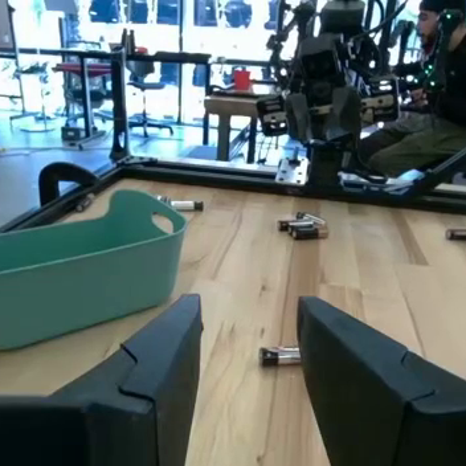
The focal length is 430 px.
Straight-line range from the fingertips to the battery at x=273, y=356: 24.2 cm.
